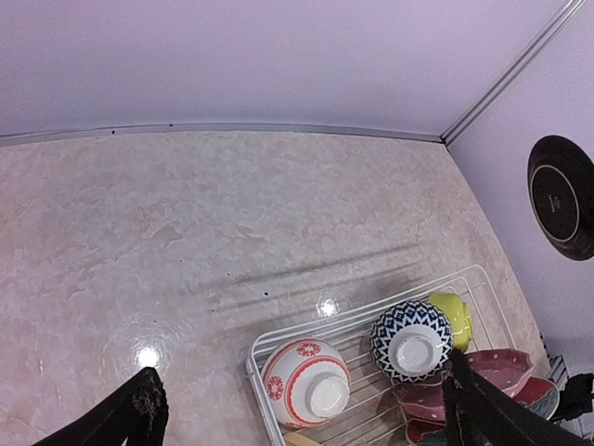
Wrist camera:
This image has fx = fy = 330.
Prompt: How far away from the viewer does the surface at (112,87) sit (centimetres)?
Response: 42.4

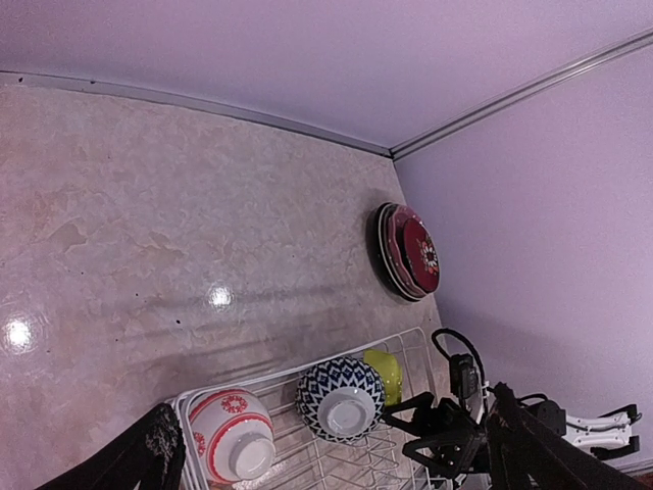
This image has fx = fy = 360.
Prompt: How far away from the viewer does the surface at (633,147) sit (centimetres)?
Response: 60.2

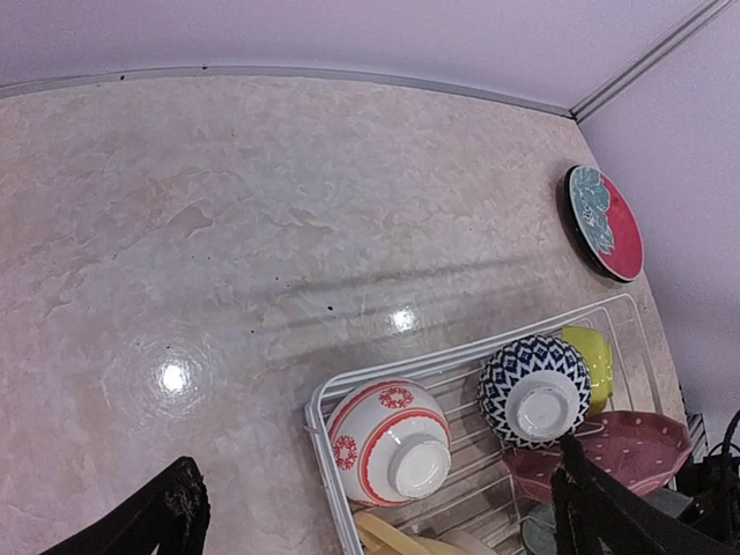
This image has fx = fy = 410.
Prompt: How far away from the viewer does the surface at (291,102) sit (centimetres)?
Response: 45.1

